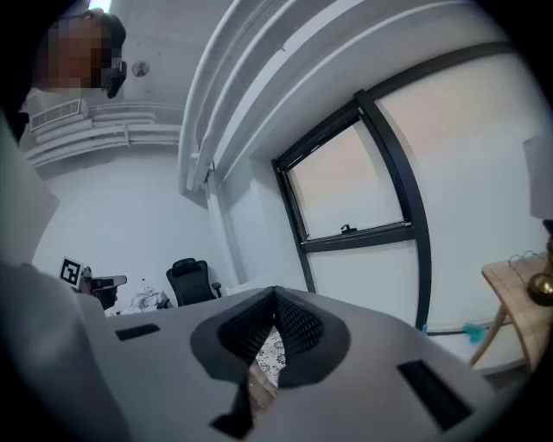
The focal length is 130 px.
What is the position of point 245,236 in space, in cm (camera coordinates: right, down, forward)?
(-33.2, 16.9, 137.0)

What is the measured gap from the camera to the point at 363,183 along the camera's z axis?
74.9 cm

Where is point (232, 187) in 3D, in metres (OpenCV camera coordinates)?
(-0.495, -0.377, 1.404)

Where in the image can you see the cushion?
[270,353]

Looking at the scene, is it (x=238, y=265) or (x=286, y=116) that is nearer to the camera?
(x=286, y=116)

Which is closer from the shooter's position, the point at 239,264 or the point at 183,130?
the point at 183,130

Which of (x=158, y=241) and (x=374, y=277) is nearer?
(x=374, y=277)

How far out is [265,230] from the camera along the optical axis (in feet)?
3.37

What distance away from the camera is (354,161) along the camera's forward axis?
757mm

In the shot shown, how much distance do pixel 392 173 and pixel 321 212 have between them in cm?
57.5

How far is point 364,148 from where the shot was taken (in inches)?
27.11

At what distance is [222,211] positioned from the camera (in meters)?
1.64

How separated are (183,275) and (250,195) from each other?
4.059 ft

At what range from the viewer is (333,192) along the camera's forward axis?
35.99 inches

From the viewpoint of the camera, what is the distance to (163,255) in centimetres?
130.1

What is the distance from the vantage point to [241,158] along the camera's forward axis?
3.780 ft

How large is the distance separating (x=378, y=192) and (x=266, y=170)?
909 mm

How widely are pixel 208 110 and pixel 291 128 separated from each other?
138.3 cm
